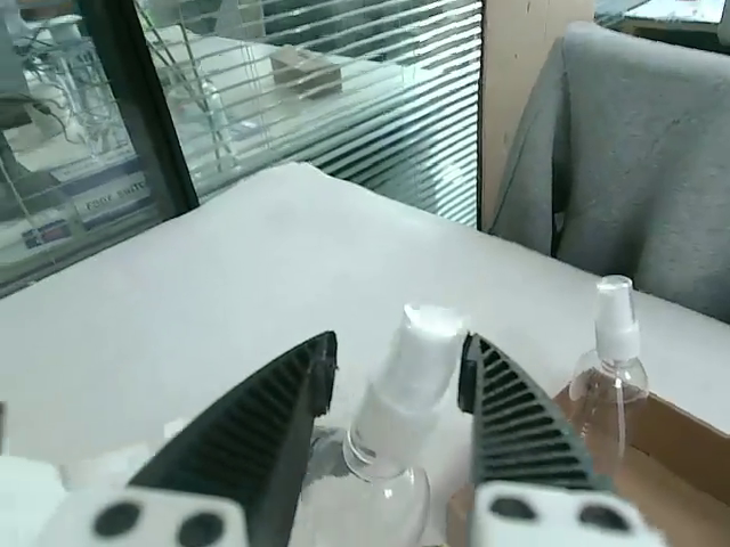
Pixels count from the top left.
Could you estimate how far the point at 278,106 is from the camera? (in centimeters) I'd say 80.2 centimeters.
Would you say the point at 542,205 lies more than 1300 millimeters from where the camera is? No.
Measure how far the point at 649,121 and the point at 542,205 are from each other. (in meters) About 0.170 meters, straight-line.
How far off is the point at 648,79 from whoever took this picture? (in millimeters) Roughly 452 millimeters.
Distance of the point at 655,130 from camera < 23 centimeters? No.
